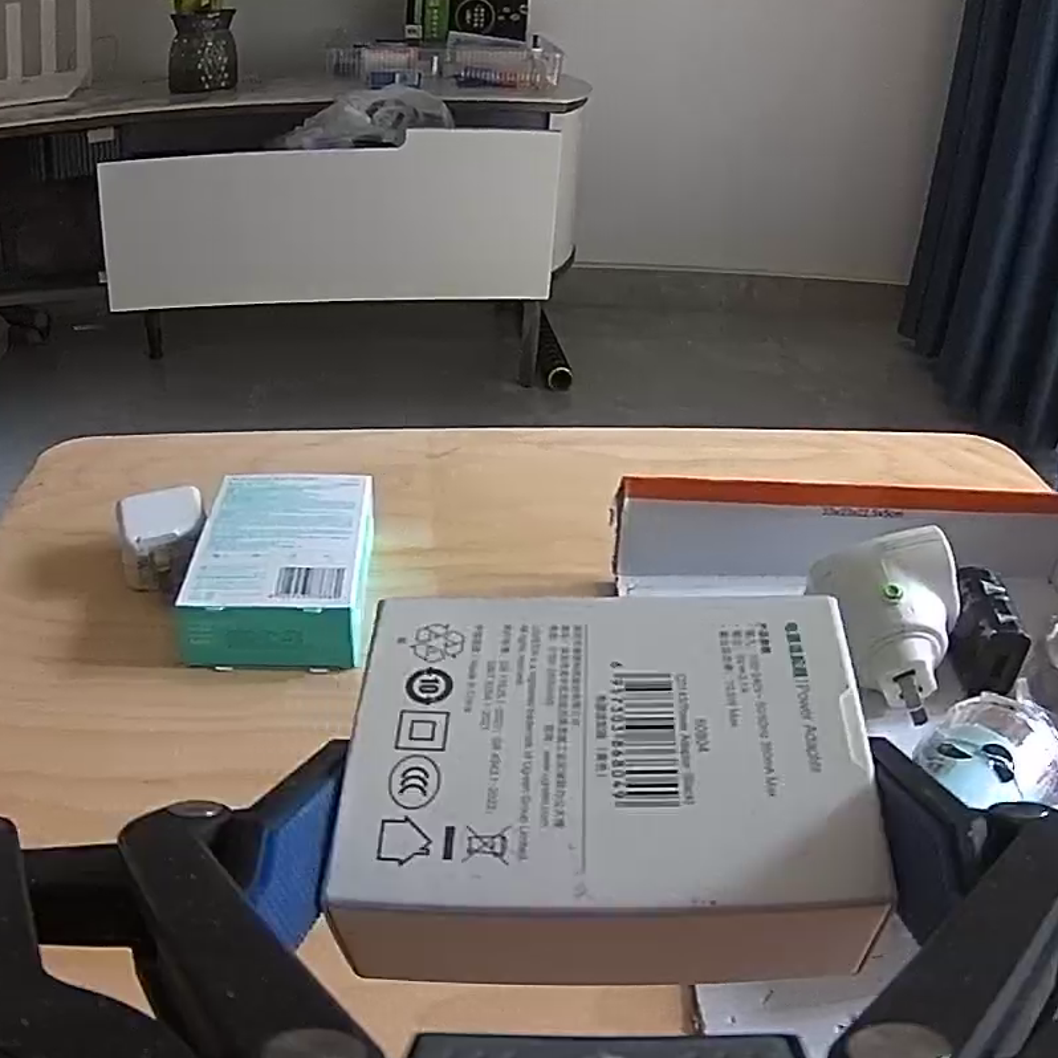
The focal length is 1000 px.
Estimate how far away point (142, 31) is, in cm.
131.8
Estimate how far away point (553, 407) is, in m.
1.448
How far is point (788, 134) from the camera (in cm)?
166.2
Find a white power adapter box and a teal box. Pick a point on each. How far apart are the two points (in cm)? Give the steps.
White power adapter box: pixel (582, 790), depth ≈ 12.4 cm
Teal box: pixel (280, 576), depth ≈ 36.6 cm
Gap in the image plane ≈ 12.4 cm
Depth gap = 36.6 - 12.4 = 24.2 cm
Straight-line distance = sqrt(gap in the image plane^2 + depth gap^2) = sqrt(12.4^2 + 24.2^2) = 27.2 cm
